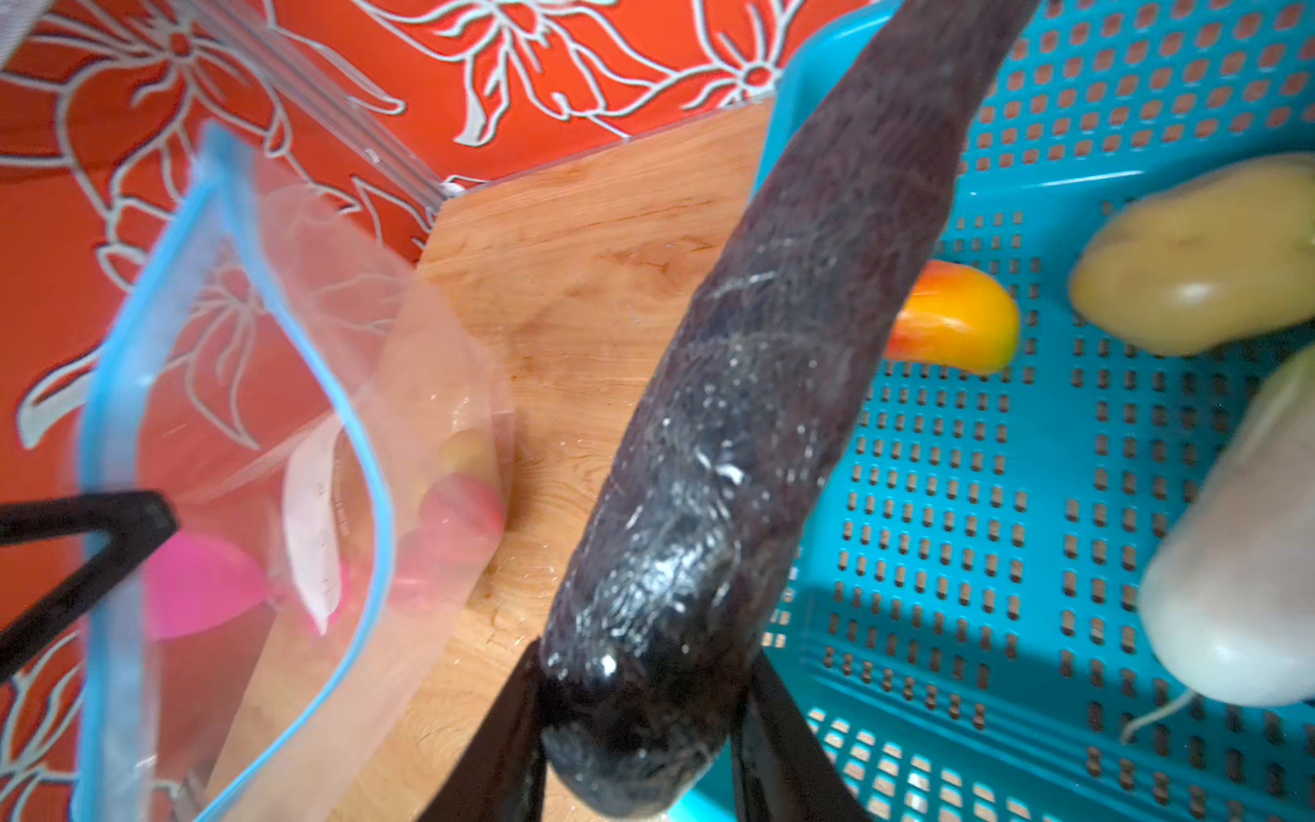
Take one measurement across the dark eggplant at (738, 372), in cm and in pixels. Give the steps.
Real size ≈ 3.0 cm
Edges: (671, 344), (854, 422)
Apparent size = √((854 − 671)² + (422 − 344)²) = 199 px
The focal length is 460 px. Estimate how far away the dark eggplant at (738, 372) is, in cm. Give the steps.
Depth = focal length × real size / apparent size = 460 × 3.0 / 199 = 6.9 cm
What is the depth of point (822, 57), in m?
0.249
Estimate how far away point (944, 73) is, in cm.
7.5
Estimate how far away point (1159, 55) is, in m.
0.205
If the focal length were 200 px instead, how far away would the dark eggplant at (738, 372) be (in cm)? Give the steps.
Depth = focal length × real size / apparent size = 200 × 3.0 / 199 = 3.0 cm
